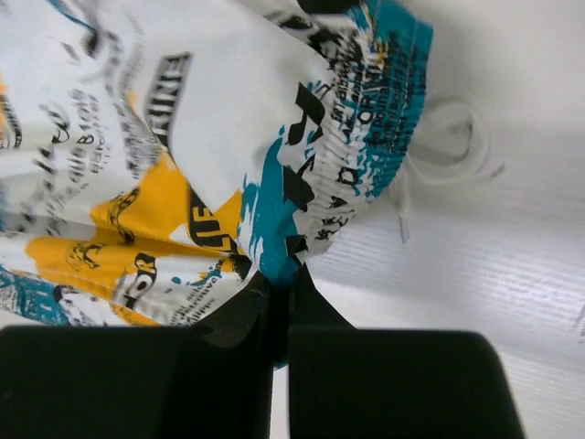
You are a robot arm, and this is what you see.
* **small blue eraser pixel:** small blue eraser not visible
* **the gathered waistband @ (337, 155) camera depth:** 0.13 metres
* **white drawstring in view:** true
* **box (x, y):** no box in this image
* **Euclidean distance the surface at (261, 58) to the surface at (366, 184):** 0.07 metres
